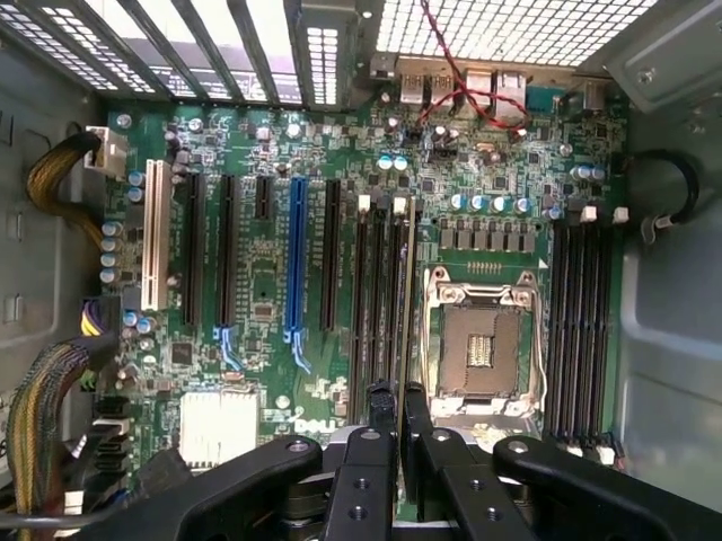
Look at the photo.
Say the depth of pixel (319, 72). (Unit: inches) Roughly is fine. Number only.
8

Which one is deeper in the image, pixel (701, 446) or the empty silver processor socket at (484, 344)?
empty silver processor socket at (484, 344)

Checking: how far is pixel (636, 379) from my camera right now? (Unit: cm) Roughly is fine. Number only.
27

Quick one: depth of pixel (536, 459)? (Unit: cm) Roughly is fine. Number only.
10

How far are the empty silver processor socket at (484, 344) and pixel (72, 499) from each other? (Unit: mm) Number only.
238

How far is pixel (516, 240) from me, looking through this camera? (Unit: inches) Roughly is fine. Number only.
11

